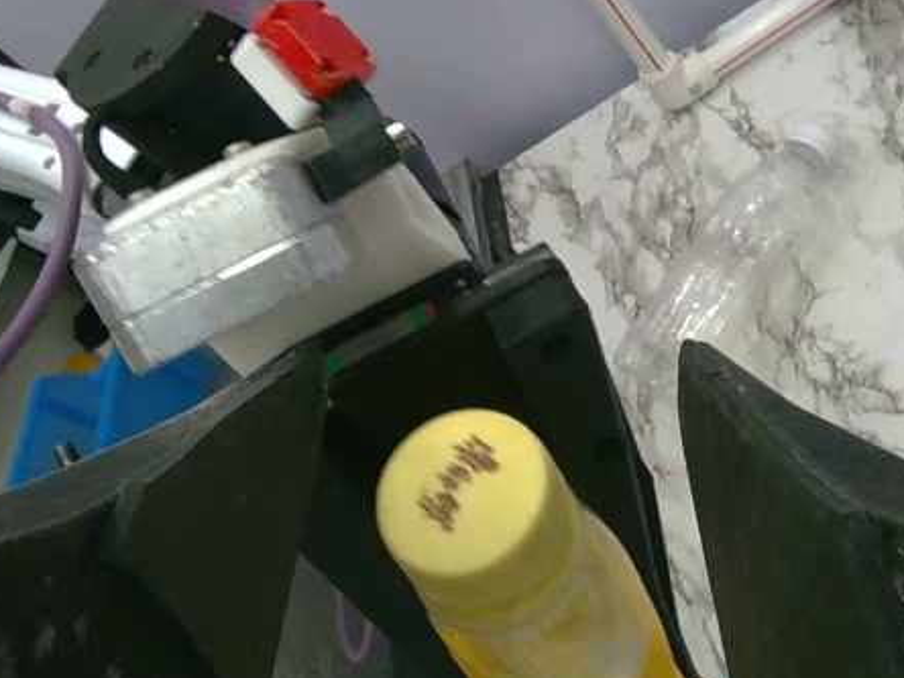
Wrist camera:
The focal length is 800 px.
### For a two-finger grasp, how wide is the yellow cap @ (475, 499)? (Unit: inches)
1.1 in

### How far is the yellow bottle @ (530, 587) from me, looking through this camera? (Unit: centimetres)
12.4 cm

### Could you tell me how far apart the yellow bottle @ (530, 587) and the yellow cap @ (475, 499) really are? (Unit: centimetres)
1.7 cm

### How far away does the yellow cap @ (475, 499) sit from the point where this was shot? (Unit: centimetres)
12.3 cm

